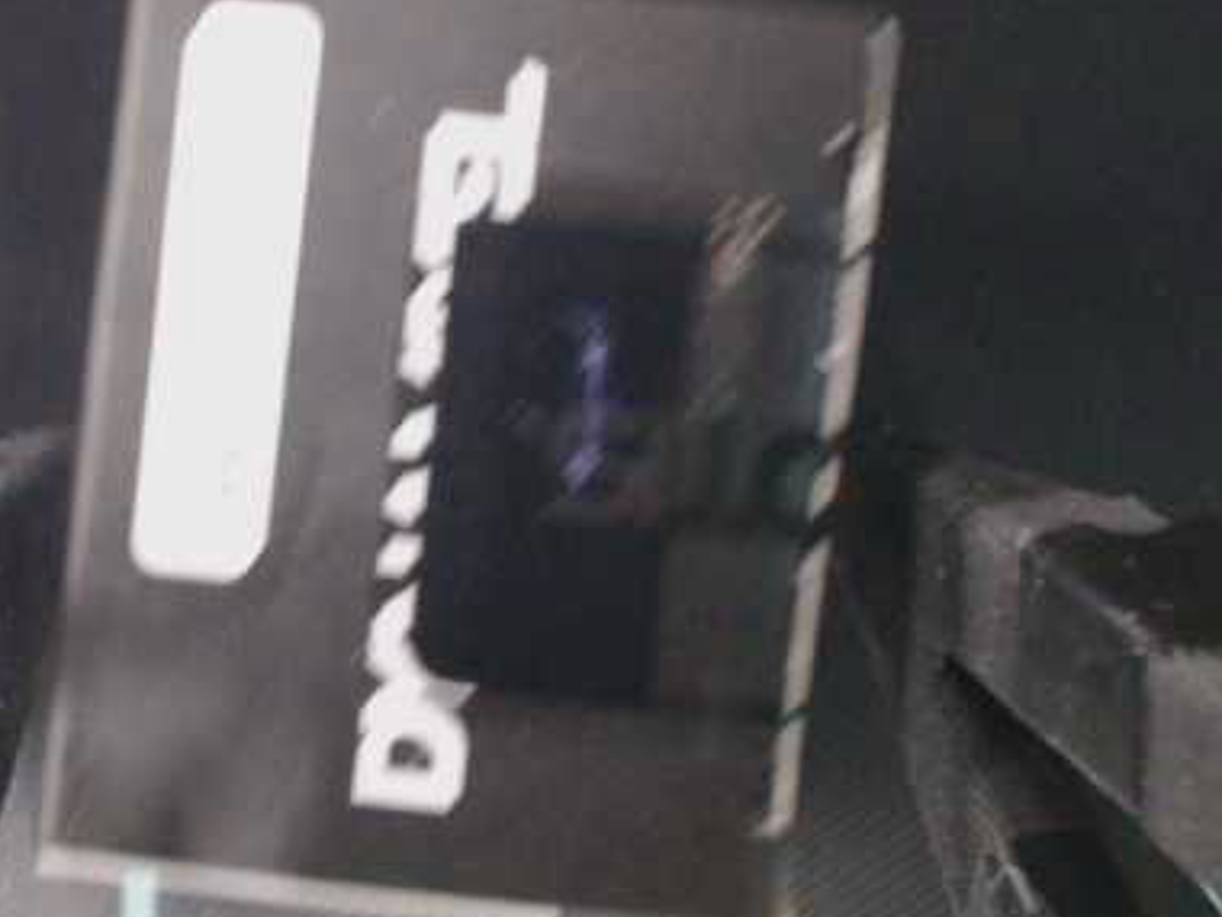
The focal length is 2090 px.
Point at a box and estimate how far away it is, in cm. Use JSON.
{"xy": [487, 284], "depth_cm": 13.4}
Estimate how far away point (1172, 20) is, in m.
0.19
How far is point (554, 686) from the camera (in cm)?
13.4
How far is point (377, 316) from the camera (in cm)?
13.5
